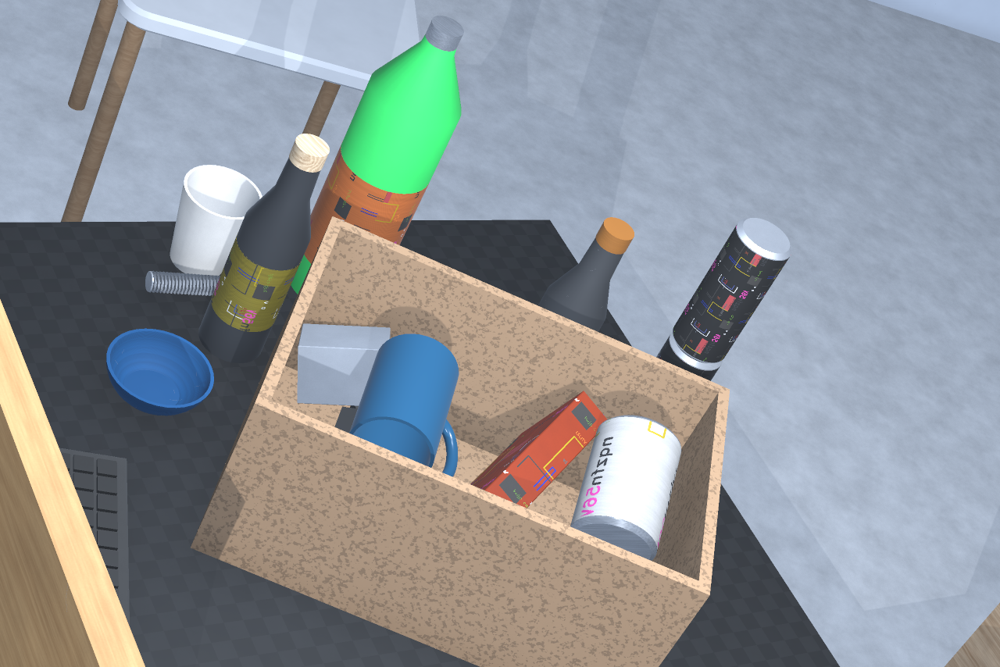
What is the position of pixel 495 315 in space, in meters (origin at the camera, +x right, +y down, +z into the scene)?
(-0.004, -0.015, 1.664)

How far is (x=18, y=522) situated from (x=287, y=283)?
31.02 inches

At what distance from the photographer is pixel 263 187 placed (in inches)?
124.09

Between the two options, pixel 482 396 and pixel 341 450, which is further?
pixel 482 396

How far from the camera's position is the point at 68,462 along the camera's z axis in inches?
60.14

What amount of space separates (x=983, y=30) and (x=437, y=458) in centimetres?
337.5

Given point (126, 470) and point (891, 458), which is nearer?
point (126, 470)

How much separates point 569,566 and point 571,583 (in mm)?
17

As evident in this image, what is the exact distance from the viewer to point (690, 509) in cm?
160.1

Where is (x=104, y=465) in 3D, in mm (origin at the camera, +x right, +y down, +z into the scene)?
(-319, 107, 1540)

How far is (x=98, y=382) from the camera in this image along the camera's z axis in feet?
5.348

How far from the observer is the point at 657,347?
3.261m

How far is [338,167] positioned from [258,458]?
37.2 cm

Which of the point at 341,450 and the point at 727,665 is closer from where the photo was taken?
the point at 341,450

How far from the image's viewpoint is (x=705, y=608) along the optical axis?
1724mm

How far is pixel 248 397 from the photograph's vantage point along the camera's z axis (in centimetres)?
169.0

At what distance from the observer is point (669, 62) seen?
4.015 m
